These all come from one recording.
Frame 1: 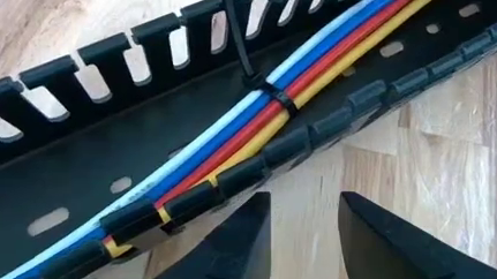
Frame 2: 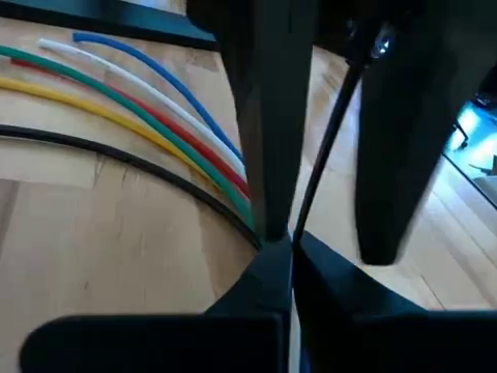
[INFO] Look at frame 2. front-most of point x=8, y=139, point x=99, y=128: point x=8, y=139
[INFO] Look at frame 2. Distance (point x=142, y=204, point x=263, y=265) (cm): 6.6
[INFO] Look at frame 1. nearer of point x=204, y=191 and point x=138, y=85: point x=204, y=191
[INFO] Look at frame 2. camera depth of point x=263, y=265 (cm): 7.8
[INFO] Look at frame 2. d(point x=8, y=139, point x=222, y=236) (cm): 8.5
